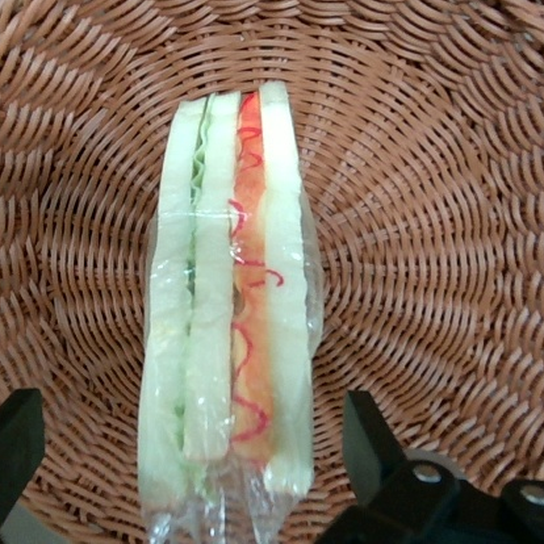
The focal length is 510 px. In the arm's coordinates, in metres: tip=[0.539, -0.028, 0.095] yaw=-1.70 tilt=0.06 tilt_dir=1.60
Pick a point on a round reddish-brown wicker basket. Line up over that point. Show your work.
Round reddish-brown wicker basket: pixel (467, 216)
Spot straight below the gripper: (197, 398)
Error right in the picture ≈ 0.113 m
Error up in the picture ≈ 0.048 m
Picture right, in the arm's axes = (cos(yaw), sin(yaw)) = (cos(-1.70), sin(-1.70)) = (-0.129, -0.992)
Picture up, in the arm's axes = (-sin(yaw), cos(yaw)) = (0.992, -0.129)
Move = error right × picture right + error up × picture up = 0.113 × (-0.129, -0.992) + 0.048 × (0.992, -0.129) = (0.033, -0.118) m
New position = tip + move = (0.539, -0.028) + (0.033, -0.118) = (0.572, -0.146) m
Length of the move = √(0.033² + (-0.118)²) = 0.123 m
Lined up before moving (within 0.02 m)? 0.123 ≥ 0.02, so no
